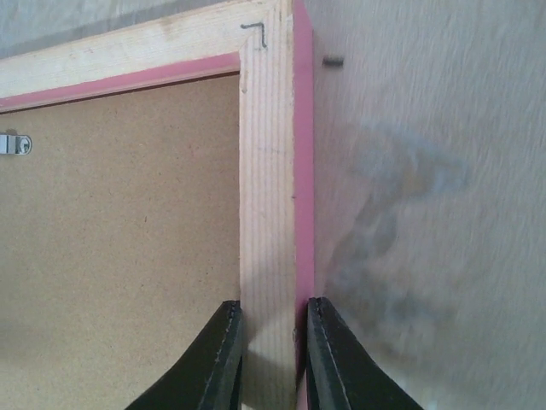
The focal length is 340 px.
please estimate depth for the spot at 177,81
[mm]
The camera is 111 millimeters from the spot at 177,81.
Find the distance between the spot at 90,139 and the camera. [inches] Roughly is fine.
About 5 inches.
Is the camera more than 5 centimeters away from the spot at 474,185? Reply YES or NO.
YES
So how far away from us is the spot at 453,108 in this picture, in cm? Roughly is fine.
Its depth is about 9 centimeters.
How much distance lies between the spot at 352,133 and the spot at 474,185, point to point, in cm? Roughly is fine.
Looks like 3 centimeters.
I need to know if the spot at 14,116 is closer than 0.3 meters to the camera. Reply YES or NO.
YES
